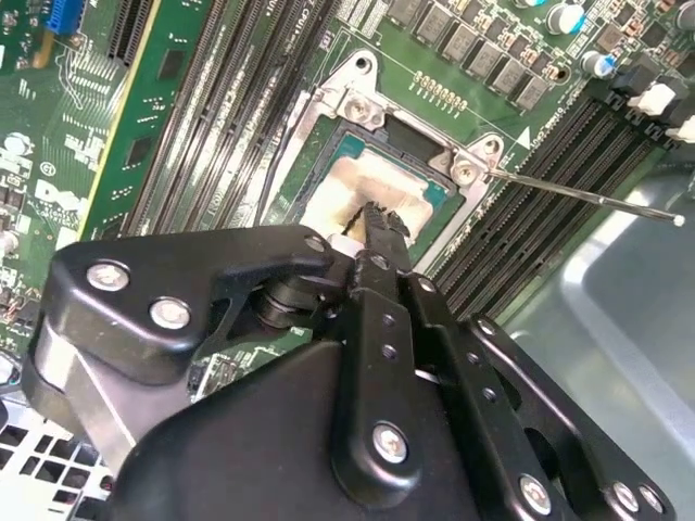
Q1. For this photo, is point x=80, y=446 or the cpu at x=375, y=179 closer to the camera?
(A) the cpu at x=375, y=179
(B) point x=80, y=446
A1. (A)

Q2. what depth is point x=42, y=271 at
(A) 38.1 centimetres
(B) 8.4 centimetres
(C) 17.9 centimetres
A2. (C)

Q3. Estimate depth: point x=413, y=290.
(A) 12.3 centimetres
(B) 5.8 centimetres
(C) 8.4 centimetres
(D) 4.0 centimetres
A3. (A)

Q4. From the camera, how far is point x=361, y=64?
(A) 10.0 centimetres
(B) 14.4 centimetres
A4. (B)

